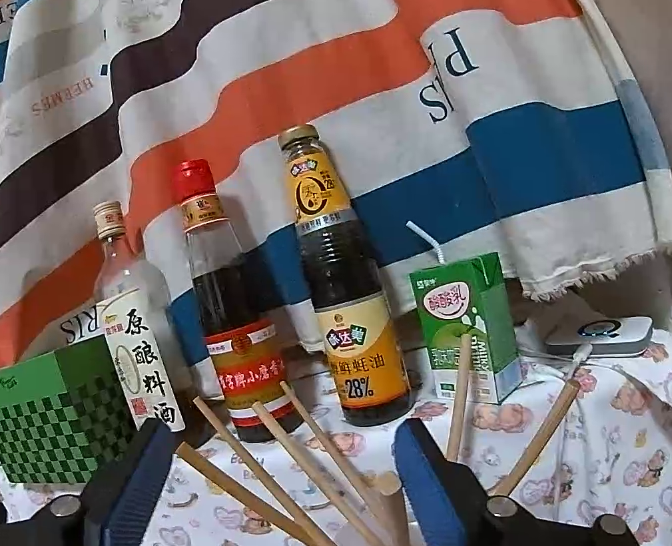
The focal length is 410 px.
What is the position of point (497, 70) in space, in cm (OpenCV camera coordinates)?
(10.8, -13.3, 22.9)

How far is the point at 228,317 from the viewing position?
0.34 meters

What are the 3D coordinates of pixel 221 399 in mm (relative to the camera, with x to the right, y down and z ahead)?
(-114, 126, 385)

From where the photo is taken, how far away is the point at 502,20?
0.767 feet

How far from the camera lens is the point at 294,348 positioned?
412 mm

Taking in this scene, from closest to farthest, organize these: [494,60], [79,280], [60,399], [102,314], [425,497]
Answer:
[425,497], [494,60], [60,399], [102,314], [79,280]

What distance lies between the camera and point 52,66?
1.204 ft

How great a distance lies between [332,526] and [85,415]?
0.801 ft

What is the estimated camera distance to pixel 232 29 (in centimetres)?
32.3

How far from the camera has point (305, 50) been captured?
32.9 centimetres

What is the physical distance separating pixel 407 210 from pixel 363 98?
0.343ft

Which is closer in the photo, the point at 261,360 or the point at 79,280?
the point at 261,360

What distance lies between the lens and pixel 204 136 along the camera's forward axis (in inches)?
14.96

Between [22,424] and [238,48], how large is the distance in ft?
1.40

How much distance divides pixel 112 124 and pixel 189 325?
0.881 feet

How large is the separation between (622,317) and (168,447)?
0.37 meters

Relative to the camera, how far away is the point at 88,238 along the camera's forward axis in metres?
0.42

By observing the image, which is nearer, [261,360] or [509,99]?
[509,99]

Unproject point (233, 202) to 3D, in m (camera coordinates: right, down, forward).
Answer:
(-0.097, -0.069, 0.379)

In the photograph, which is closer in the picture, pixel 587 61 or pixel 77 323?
pixel 587 61

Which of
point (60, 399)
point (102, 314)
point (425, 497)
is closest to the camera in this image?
point (425, 497)

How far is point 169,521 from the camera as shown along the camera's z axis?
0.31 meters

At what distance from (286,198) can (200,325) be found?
0.476 ft
